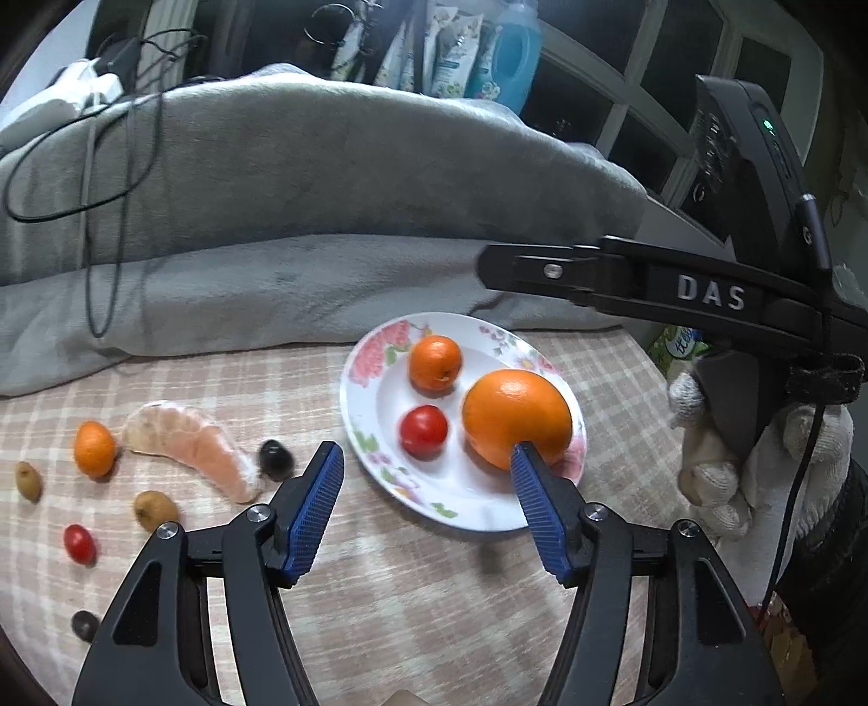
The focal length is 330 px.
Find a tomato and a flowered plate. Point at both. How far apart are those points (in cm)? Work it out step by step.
Tomato: at (423, 430), depth: about 20.0 cm
Flowered plate: at (456, 489), depth: about 19.7 cm
Offset in the image plane: about 4.3 cm
Depth offset = 20.0 - 19.7 = 0.3 cm
Total distance = sqrt(offset in the image plane^2 + depth offset^2) = sqrt(4.3^2 + 0.3^2) = 4.3 cm
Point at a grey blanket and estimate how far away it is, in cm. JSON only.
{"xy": [266, 163], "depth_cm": 19.2}
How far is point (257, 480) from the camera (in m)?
0.17
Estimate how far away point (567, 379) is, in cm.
32.1
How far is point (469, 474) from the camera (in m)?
0.21
